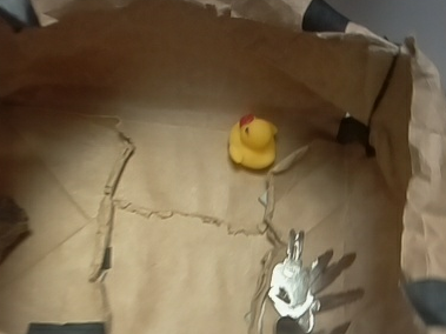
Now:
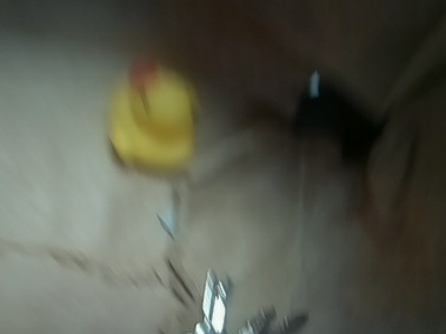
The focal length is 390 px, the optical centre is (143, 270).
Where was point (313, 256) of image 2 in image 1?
[356, 217]
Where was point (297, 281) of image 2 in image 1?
[347, 233]
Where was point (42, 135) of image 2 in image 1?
[193, 156]
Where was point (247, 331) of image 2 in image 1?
[316, 262]
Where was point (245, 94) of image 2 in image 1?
[306, 126]
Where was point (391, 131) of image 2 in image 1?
[380, 133]
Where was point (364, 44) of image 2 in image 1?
[353, 93]
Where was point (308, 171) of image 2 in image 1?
[350, 166]
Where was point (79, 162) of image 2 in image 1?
[213, 169]
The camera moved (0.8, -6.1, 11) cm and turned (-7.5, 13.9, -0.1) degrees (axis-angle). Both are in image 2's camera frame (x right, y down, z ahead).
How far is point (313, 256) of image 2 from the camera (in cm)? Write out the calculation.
Match in image 1: (356, 217)
Lens distortion: too large to triangulate
Depth by eye ≈ 15.1 cm
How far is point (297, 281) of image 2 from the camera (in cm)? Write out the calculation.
Match in image 1: (347, 233)
Lens distortion: too large to triangulate
Depth by eye ≈ 15.2 cm
